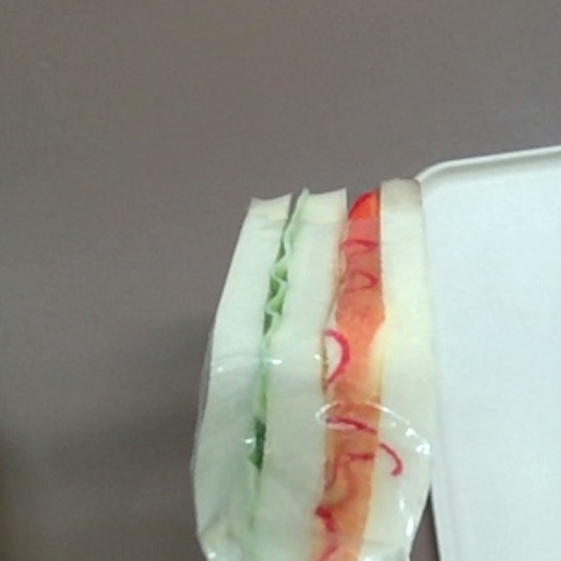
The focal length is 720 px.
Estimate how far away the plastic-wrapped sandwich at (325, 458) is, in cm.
13.6
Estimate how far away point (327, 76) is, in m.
0.392
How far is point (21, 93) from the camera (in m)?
0.397
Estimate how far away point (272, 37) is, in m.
0.392
